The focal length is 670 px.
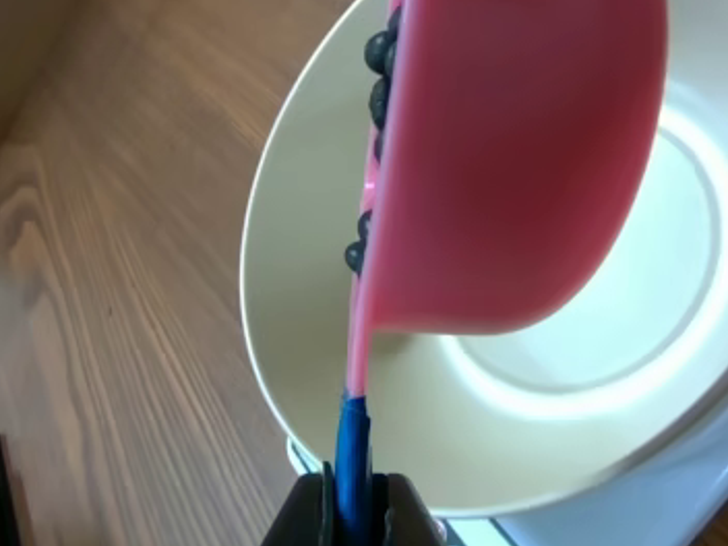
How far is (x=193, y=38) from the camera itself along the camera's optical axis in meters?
0.540

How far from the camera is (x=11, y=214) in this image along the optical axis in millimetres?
734

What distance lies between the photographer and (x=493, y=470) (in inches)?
7.25

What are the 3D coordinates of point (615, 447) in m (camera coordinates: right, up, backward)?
(0.066, -0.046, -0.177)

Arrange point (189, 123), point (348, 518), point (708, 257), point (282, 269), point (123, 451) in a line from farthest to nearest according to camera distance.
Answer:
point (189, 123), point (123, 451), point (282, 269), point (708, 257), point (348, 518)

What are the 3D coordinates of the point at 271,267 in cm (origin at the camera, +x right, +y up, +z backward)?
(-3.1, 0.2, -22.6)

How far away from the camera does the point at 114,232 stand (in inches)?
21.29

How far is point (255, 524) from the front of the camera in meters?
0.337

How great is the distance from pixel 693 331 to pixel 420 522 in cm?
14.9

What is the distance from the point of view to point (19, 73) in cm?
80.9

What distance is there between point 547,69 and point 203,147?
0.420m

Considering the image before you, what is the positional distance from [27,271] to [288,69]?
14.94 inches

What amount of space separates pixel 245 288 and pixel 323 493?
13.9cm

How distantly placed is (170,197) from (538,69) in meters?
0.439

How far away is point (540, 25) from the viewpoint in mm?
84

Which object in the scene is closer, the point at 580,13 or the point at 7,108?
the point at 580,13

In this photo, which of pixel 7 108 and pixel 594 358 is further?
pixel 7 108

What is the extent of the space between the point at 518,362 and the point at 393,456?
6.6 centimetres

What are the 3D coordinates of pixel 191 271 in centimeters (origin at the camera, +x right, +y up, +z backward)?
(-11.4, 0.1, -44.2)

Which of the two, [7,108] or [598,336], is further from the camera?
[7,108]

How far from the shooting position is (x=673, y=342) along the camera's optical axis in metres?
0.199

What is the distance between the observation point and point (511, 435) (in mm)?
213

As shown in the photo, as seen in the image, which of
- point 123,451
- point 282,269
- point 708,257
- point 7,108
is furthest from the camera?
point 7,108
